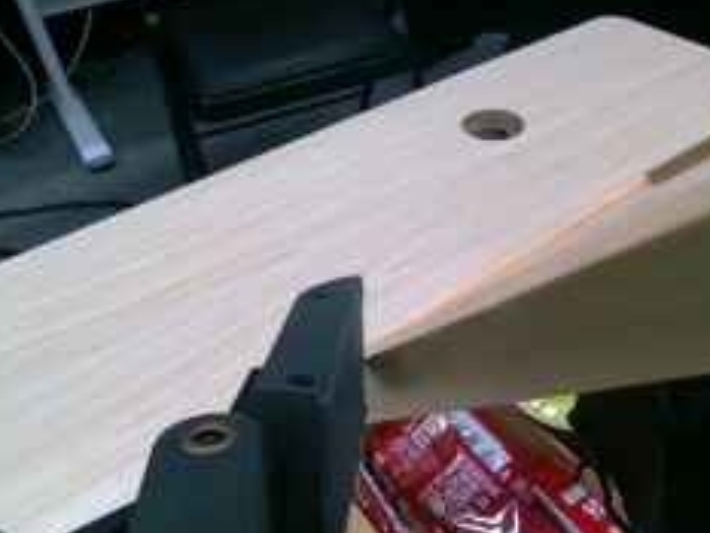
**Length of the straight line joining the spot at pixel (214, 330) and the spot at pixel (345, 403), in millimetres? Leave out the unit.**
309

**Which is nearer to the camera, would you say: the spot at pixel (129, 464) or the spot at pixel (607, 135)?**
spot at pixel (129, 464)

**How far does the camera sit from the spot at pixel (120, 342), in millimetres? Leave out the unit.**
386

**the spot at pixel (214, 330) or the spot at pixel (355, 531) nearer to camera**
spot at pixel (355, 531)

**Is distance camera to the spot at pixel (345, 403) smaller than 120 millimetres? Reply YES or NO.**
YES.

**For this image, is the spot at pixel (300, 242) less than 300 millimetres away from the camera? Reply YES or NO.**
NO.

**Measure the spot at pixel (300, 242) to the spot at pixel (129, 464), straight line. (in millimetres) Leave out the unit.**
175

